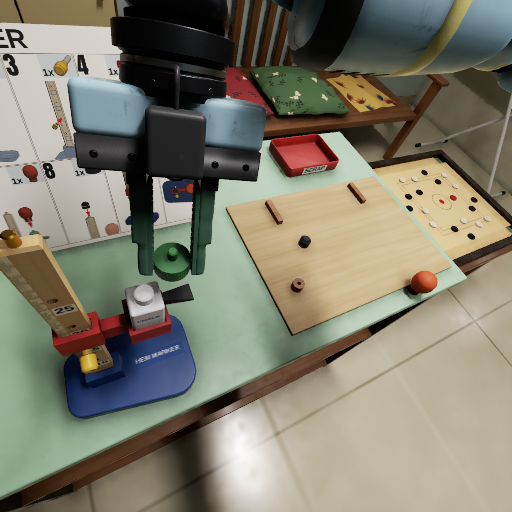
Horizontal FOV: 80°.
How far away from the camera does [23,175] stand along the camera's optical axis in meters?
0.435

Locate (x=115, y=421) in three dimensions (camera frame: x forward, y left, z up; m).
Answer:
(0.390, 0.181, -0.213)

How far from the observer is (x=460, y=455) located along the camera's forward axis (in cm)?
119.2

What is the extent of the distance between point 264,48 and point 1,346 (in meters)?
1.913

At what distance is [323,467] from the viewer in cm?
107.3

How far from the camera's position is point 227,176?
20.3cm

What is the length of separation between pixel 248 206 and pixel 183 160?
0.469 m

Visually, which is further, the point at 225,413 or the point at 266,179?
the point at 225,413

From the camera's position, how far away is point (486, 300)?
167.5cm

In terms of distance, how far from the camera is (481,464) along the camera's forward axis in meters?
1.190

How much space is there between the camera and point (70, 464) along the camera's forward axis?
1.178ft

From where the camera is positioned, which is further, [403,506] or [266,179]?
[403,506]

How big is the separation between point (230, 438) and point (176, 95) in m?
1.157

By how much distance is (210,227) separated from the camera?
9.15 inches

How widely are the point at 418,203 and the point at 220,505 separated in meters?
1.315

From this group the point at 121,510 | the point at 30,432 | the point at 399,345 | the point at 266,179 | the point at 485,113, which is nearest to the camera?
the point at 30,432

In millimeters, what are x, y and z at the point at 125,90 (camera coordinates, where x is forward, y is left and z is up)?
(165, 71, 90)

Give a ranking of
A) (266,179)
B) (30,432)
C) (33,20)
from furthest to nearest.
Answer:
(33,20)
(266,179)
(30,432)

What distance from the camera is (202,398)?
0.426m

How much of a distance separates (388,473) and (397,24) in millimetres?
1383

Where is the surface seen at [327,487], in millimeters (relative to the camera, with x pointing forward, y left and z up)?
(1042, -246, -795)

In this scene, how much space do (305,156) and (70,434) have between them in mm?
719

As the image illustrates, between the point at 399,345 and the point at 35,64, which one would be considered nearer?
the point at 35,64
